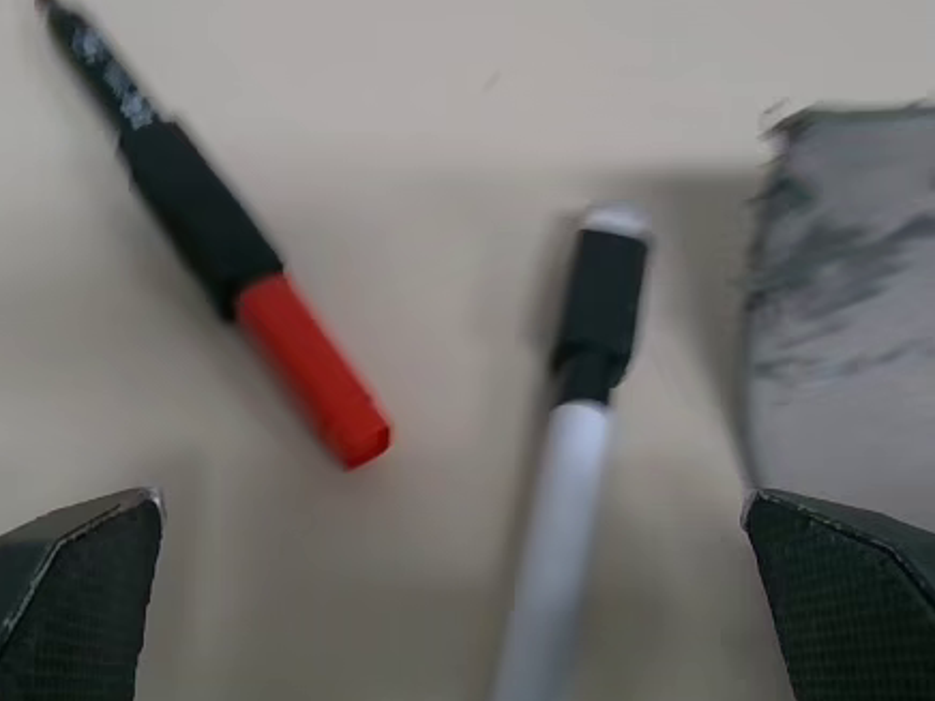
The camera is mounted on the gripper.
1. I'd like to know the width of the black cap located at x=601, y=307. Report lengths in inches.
Close to 0.4 inches.
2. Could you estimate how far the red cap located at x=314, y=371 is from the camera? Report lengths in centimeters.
I'd say 12.3 centimeters.
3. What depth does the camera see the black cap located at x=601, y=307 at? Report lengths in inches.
Looks like 5.1 inches.
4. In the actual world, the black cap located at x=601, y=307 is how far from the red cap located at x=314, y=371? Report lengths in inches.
Looks like 1.8 inches.
